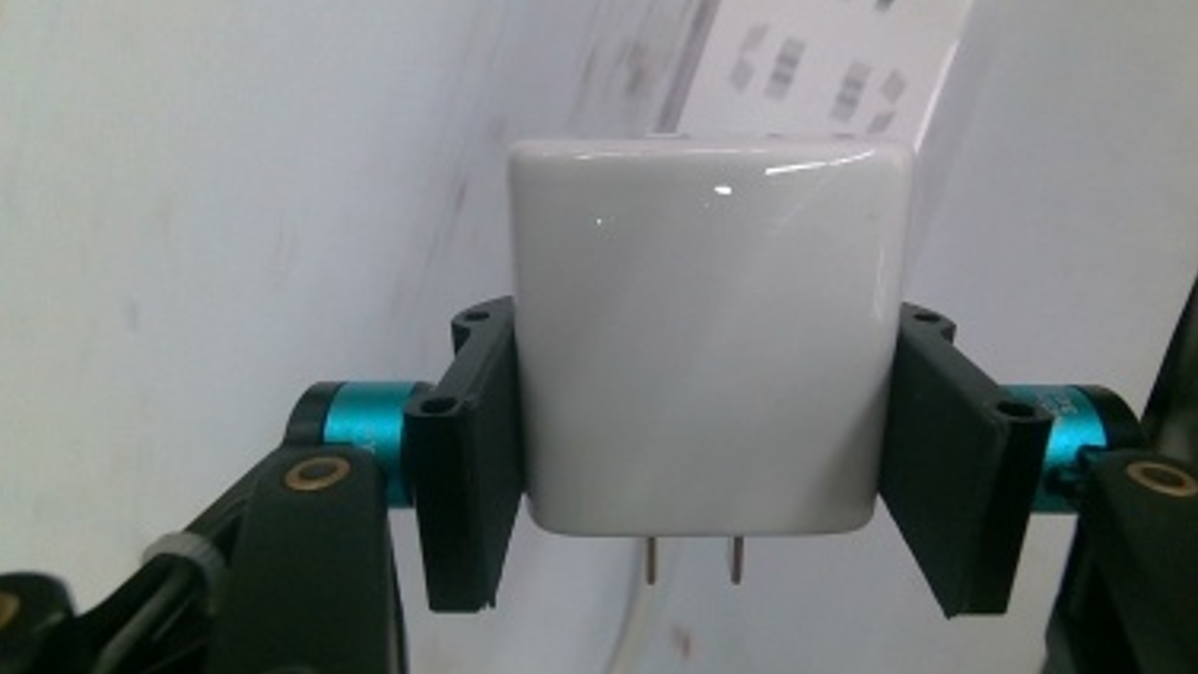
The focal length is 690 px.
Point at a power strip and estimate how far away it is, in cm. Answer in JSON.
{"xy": [837, 33], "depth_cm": 26.2}
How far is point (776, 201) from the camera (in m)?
0.086
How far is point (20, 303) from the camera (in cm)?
29.6
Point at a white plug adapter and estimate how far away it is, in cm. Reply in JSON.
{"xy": [710, 252], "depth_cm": 8.8}
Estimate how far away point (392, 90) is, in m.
0.297
